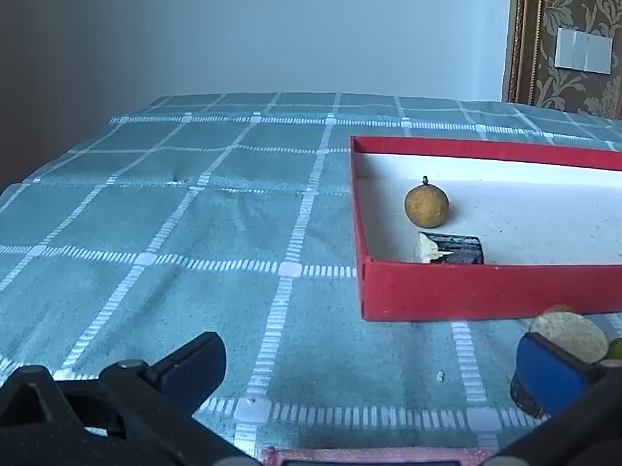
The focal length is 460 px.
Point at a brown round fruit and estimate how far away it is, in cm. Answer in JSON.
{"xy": [427, 205], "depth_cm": 29.0}
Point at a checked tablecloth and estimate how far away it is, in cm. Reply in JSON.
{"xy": [139, 217], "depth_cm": 29.9}
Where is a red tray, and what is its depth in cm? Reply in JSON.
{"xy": [571, 294], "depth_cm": 21.5}
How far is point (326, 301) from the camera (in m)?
0.234
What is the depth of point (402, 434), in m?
0.159
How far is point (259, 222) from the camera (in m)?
0.306
